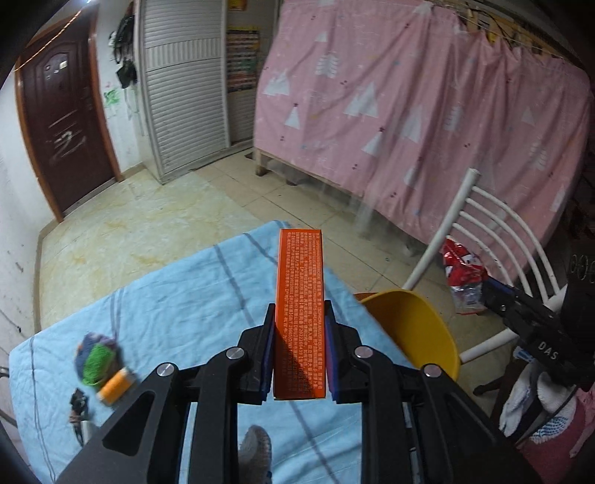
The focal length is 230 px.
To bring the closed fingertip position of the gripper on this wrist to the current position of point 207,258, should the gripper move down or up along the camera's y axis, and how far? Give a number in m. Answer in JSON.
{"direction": "up", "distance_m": 0.029}

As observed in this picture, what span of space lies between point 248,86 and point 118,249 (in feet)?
6.018

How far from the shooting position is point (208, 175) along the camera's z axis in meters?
1.795

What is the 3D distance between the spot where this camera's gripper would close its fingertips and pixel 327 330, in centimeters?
3.8

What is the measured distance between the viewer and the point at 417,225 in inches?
42.96

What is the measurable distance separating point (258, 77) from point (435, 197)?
6.431 feet

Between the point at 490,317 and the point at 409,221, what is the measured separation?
86.4 centimetres

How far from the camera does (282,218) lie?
147.9cm

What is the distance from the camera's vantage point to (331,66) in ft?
3.242

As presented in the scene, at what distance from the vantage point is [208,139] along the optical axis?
1.780m

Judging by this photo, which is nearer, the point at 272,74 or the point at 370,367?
the point at 370,367

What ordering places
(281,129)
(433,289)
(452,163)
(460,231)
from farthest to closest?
(281,129) → (433,289) → (452,163) → (460,231)

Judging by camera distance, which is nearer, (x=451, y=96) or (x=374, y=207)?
(x=451, y=96)

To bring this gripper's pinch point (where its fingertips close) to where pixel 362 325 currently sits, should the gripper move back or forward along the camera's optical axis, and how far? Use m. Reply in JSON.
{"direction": "forward", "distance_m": 0.102}

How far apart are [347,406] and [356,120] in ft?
4.243

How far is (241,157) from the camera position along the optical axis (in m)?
2.032

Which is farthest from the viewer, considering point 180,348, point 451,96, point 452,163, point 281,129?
point 281,129

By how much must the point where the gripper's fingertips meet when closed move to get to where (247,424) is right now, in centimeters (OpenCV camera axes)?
(-4.5, 11.6, 2.7)

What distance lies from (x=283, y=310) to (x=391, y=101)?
1.238 metres

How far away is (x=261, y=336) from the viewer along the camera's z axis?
0.299 feet

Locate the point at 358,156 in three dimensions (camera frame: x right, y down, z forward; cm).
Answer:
(32.9, -53.4, 115.4)

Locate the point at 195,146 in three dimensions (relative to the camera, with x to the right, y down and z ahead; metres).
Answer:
(-0.925, -0.958, 1.726)

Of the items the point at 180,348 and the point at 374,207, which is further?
the point at 374,207

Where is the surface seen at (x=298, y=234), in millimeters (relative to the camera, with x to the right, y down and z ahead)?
(0, -11, 127)

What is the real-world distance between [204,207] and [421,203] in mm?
1391

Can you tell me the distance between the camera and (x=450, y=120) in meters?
0.784

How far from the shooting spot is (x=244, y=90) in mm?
1745
